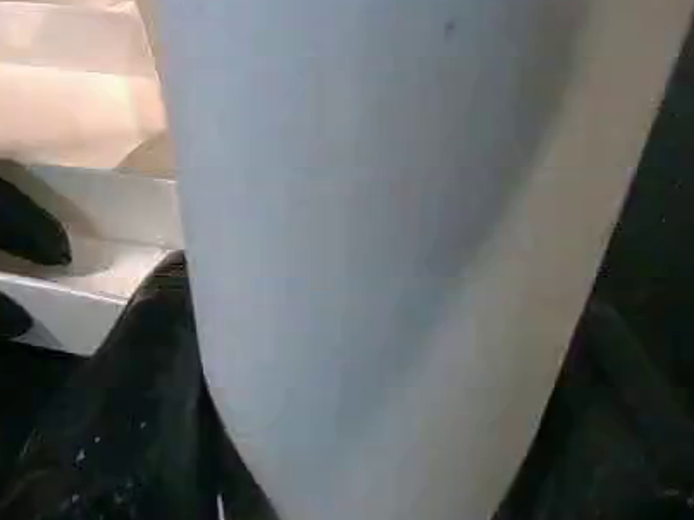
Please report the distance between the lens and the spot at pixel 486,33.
1.7 in from the camera.
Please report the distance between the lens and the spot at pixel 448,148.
1.9 in from the camera.
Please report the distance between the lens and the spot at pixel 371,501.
2.9 in from the camera.
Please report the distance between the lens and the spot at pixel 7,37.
13.7 in from the camera.
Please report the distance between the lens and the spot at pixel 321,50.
1.8 in from the camera.
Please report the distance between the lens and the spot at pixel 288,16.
1.8 in from the camera.
